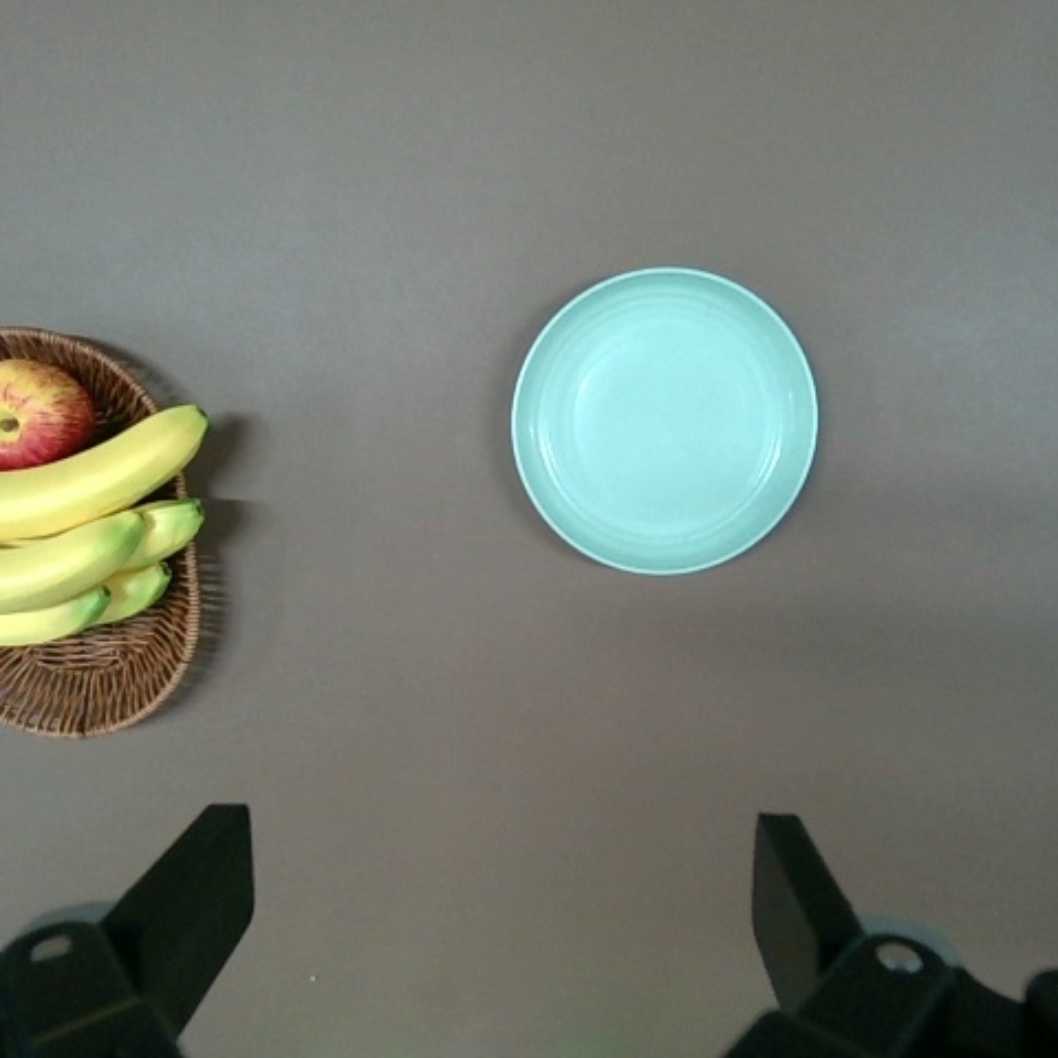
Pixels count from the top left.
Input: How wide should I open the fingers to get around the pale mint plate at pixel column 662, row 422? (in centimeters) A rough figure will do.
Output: Somewhere near 20 centimeters.
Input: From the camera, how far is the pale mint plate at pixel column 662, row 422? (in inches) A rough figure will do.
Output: Depth: 23 inches.
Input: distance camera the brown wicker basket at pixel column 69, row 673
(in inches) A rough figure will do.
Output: 24 inches or so.
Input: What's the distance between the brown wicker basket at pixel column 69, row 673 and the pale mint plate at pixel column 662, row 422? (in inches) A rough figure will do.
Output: Straight line: 18 inches.
